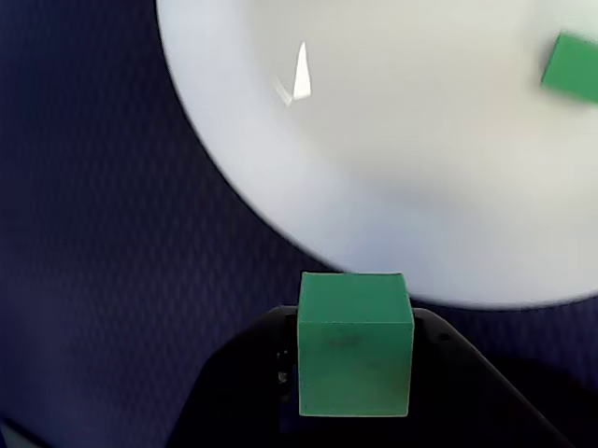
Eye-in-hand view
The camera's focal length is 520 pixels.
What is the direct line distance between the point at (149, 214) and the point at (92, 135) (cm)? A rough figure will do. Say it as you would aloud.
five centimetres

Give me the range from the camera to the point at (149, 214). (in cm) A rough figure will do. Say it as you would aloud.
twenty-two centimetres

Let me know the depth of the point at (185, 222). (in cm) A rough figure will do. Say it as you would aloud.
twenty-two centimetres

How far is the point at (92, 135) from where the picture was taken (cm)? A rough figure will do. Say it as you would aloud.
twenty-two centimetres

Estimate how far from the lens the point at (157, 204) is. (in cm) A rough figure will do. Say it as you would aloud.
twenty-two centimetres

